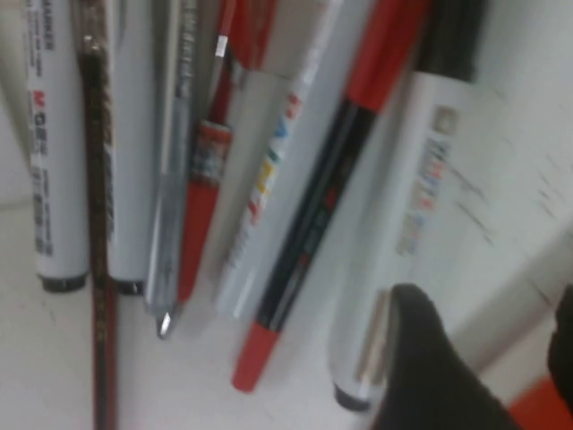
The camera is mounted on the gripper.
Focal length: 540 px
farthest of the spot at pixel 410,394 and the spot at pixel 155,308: the spot at pixel 155,308
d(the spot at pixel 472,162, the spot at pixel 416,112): 1.3 inches
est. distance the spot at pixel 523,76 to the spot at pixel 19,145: 6.6 inches
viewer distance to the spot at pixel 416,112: 6.6 inches
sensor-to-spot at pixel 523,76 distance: 7.1 inches
